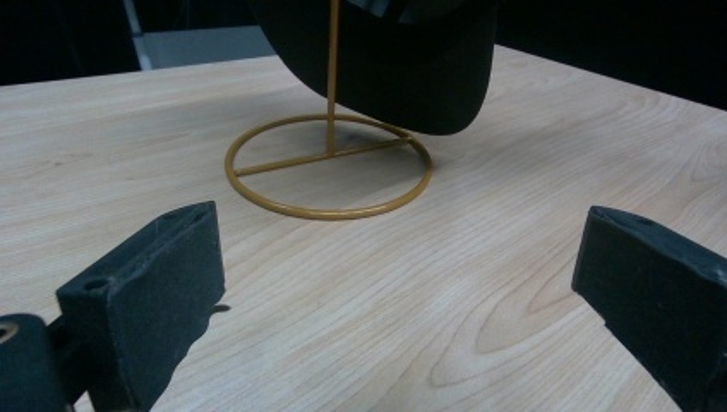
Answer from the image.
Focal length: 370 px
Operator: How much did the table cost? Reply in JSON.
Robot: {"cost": null, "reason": "can't tell from the photo"}
Operator: What's the camera's distance to the cap @ (403, 78) in centimeters?
Robot: From the viewpoint of this photo, the cap @ (403, 78) is 24.3 cm away.
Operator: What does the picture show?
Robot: A black cap hangs on a gold wire stand with a round base on a light wood table, with two dark gripper fingers in the foreground.
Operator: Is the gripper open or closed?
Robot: The gripper is open.
Operator: How far apart are the cap @ (403, 78) and point (347, 102) in real space, point to point in centimeters?
Robot: As the crow flies, the cap @ (403, 78) to point (347, 102) is 6.4 cm.
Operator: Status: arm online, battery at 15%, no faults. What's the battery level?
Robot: It's at 15%.
